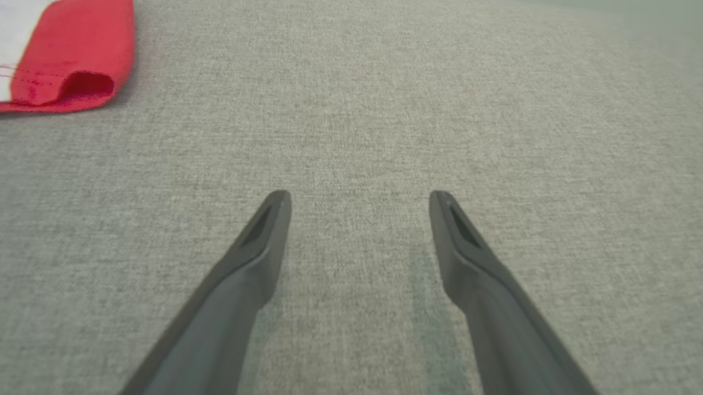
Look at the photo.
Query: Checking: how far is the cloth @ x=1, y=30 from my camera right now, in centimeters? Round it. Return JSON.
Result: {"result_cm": 15}
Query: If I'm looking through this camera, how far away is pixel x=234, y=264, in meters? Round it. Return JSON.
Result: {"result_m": 0.08}
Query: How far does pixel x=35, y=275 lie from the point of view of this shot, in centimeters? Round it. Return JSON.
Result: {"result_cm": 10}
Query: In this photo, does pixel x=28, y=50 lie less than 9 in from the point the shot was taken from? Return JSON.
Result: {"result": true}
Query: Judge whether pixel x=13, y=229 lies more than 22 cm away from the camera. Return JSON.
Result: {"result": false}
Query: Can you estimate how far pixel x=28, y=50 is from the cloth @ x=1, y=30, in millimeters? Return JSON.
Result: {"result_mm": 24}
